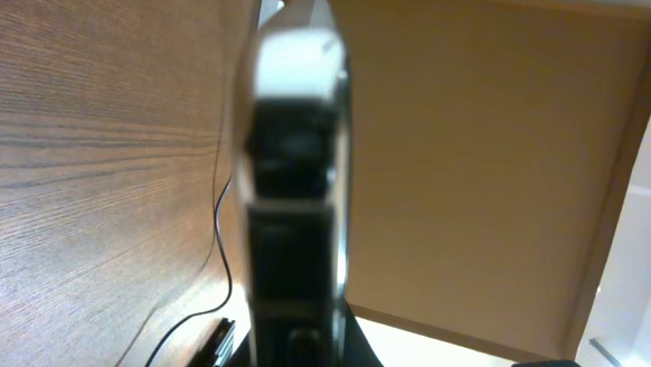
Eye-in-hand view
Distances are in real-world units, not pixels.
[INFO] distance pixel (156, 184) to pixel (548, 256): 89.6 cm
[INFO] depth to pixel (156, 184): 31.8 cm
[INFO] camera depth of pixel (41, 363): 22.3 cm
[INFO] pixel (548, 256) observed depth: 87.5 cm
